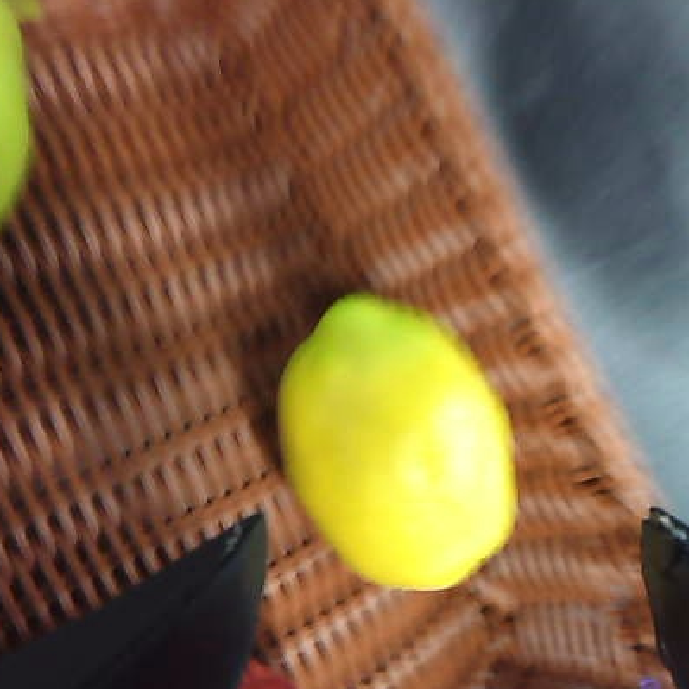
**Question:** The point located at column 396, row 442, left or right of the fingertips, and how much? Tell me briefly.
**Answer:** 1.4 cm to the left, roughly.

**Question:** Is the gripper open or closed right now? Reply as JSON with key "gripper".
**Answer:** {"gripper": "open"}

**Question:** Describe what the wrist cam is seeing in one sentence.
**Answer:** A yellow lemon with a greenish tip sits in a brown wicker basket between two dark gripper fingers, with part of a green object at the left edge.

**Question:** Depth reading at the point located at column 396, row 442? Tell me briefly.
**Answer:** 18.1 cm.

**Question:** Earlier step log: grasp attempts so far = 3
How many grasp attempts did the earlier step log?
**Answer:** The earlier step logged 3 grasp attempts.

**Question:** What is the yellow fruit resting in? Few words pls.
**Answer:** a brown wicker basket

